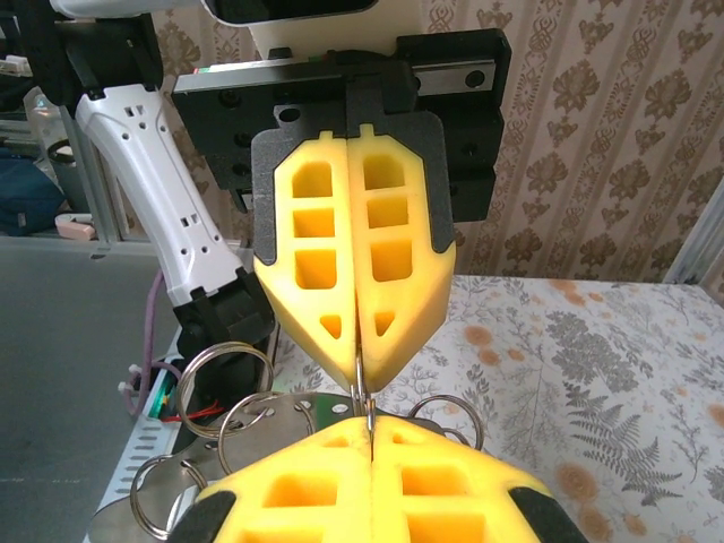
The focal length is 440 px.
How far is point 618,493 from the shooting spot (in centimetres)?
43.5

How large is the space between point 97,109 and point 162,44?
284 mm

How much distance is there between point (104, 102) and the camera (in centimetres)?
36.6

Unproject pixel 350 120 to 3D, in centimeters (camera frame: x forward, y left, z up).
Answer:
(12.2, 0.4, 4.2)

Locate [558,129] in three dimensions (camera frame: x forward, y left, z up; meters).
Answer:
(0.668, -0.294, 0.216)

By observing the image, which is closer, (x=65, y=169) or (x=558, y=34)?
(x=558, y=34)

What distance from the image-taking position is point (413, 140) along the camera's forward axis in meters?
0.119

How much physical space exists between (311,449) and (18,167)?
0.941 meters

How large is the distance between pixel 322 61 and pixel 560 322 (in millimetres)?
611

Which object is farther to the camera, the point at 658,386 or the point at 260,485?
the point at 658,386

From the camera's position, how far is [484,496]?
6.2cm

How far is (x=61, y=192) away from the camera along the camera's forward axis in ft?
2.479

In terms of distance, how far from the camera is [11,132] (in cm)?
94.3

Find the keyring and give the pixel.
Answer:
(360, 396)

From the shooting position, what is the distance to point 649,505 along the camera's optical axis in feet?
1.404

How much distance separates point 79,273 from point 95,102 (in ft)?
1.240

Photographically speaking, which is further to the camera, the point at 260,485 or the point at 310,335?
the point at 310,335

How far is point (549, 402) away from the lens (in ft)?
1.720
